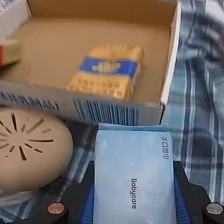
Quick one: depth of the cardboard box at pixel (172, 59)? (in metres) Just the number.

0.167

Quick one: depth of the spot at (20, 200)? (in metres) Just the number.

0.140

Quick one: depth of the tan round disc at pixel (19, 150)? (in metres) Just the number.

0.139

Quick one: depth of the spot at (15, 153)? (in metres) Just the number.

0.134

Quick one: depth of the pale blue wipes pack at pixel (135, 191)? (in metres) Just the number.

0.098

Quick one: depth of the spot at (20, 96)? (in metres) Just the number.

0.175

